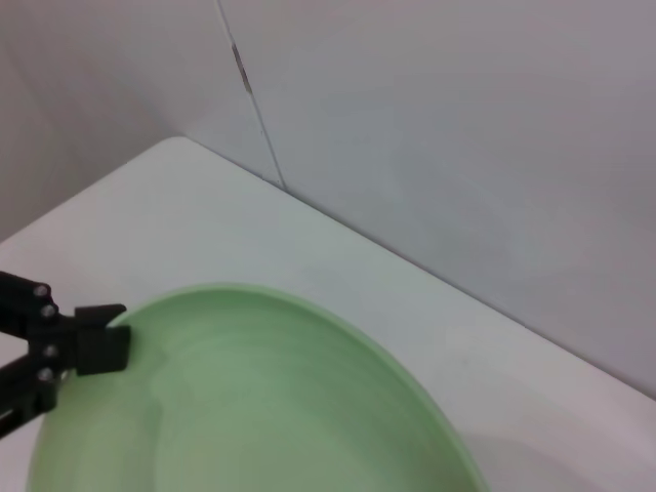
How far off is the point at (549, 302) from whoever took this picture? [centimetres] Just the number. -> 42.7
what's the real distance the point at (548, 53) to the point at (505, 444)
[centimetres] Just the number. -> 24.3
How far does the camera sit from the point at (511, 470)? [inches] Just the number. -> 15.4
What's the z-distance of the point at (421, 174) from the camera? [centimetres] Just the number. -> 44.2
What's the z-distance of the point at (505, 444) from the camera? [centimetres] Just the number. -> 40.4
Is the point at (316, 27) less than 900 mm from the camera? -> Yes
